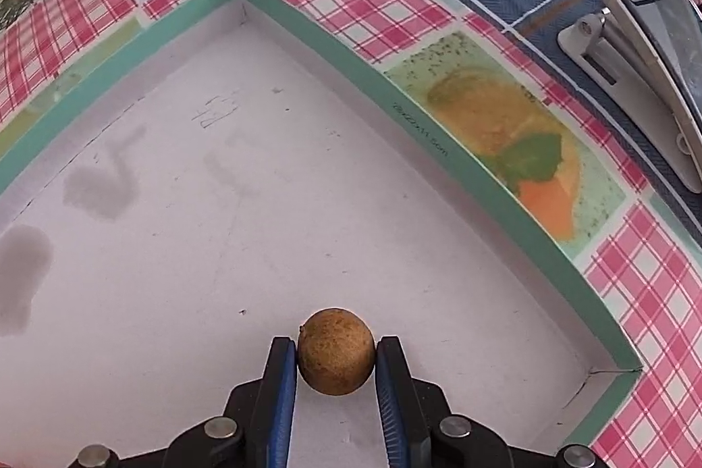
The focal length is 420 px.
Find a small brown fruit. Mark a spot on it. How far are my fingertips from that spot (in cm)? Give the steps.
Where the fingertips would meet: pixel (334, 357), depth: about 12.9 cm
Small brown fruit: pixel (334, 338), depth: about 11.4 cm
Forward = object depth - fingertip depth = 11.4 - 12.9 = -1.5 cm
Right of the fingertips: about 0.0 cm
Down from the fingertips: about -1.0 cm
Total distance = sqrt(forward^2 + right^2 + down^2) = sqrt((-1.5)^2 + 0.0^2 + (-1.0)^2) = 1.8 cm
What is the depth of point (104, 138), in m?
0.171
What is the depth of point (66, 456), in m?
0.133
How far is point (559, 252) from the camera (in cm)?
11.7
